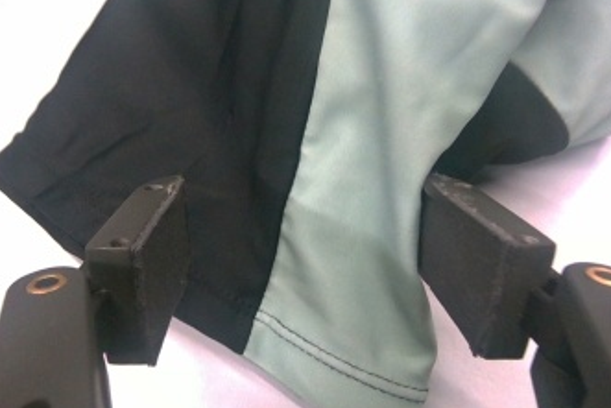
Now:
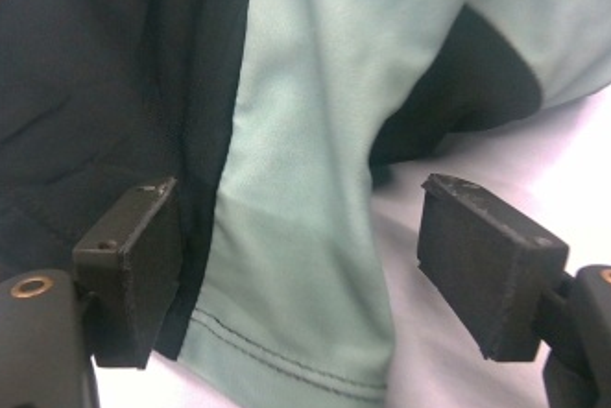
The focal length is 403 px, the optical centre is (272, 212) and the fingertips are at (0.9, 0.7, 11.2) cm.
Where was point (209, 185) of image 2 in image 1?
[277, 205]
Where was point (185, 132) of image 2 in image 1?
[256, 157]
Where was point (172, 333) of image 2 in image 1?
[239, 330]
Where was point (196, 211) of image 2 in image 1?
[264, 226]
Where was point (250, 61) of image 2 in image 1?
[319, 101]
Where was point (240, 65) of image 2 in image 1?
[310, 104]
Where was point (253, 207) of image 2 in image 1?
[316, 228]
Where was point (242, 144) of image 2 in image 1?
[308, 171]
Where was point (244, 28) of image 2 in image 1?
[315, 73]
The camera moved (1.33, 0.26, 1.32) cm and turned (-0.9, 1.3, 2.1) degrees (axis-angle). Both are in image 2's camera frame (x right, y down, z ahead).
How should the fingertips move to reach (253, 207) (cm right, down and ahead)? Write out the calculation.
In image 1: (316, 228)
Lens distortion: small
With the camera's turn undone = (316, 228) rotated by (0.9, -1.3, -2.1) degrees = (307, 220)
Disparity in x = 307 − 253 = 54 px
Pixels from centre = 307 − 272 = 35 px
Depth = (focal length × move right − pixels from centre × move ahead) / disparity = (403 × 1.33 − 35 × 1.32) / 54 = (535.99 − 46.2) / 54 = 489.79 / 54 = 9.1 cm
Right of the camera = (x − centre x) × depth / focal length = (253 − 272) × 9.1 / 403 = -0.4 cm
Down from the camera = (y − centre y) × depth / focal length = (207 − 212) × 9.1 / 403 = -0.1 cm
Offset = (right, down, depth) − fingertips = (-0.4, -0.1, 9.1) − (0.9, 0.7, 11.2) = (-1.3, -0.8, -2.1) cm
Would the fingertips close on that exact spot? maybe
